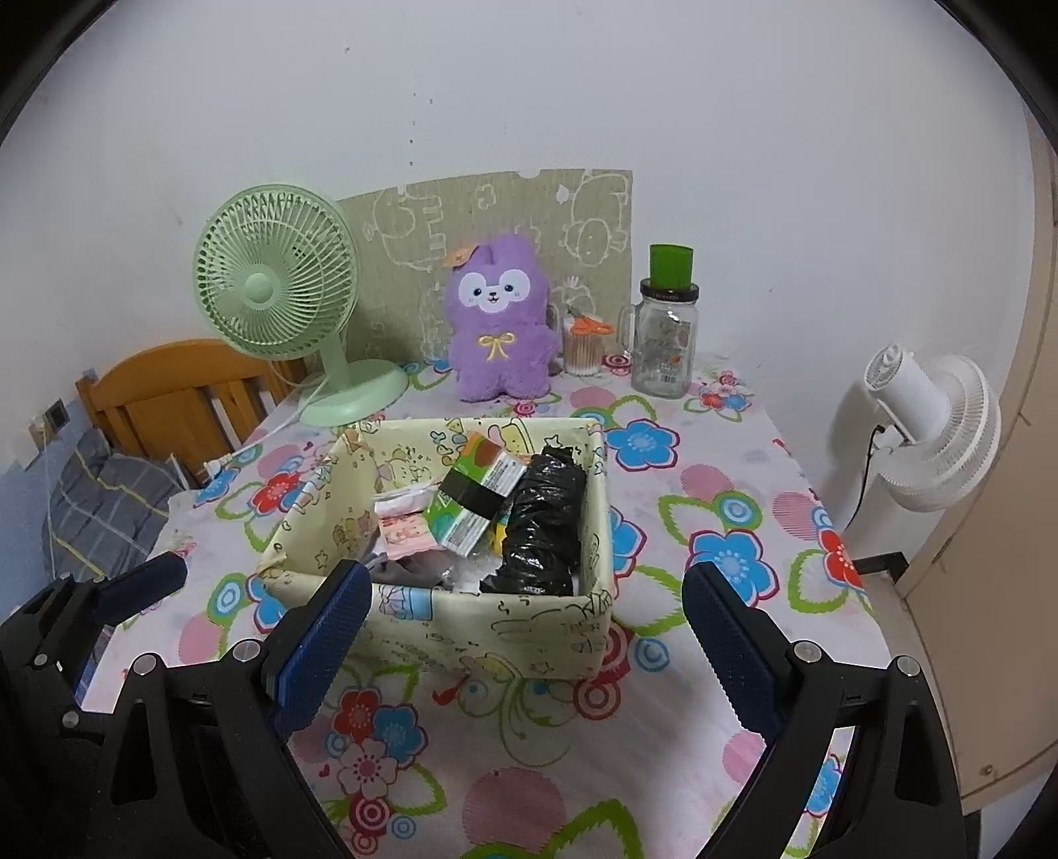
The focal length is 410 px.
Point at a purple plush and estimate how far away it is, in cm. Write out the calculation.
Pixel: (501, 350)
Edge pixels: (450, 322), (545, 314)
Apparent span = √((545 − 450)² + (322 − 314)²) = 95 px
True span ≈ 12.1 cm
Distance from the camera = focal length × true span / apparent span = 410 × 12.1 / 95 = 52.2 cm
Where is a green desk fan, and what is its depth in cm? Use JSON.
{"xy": [277, 254], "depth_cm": 32.8}
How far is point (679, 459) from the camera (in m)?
0.397
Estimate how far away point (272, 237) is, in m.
0.319
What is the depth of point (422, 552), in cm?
25.1
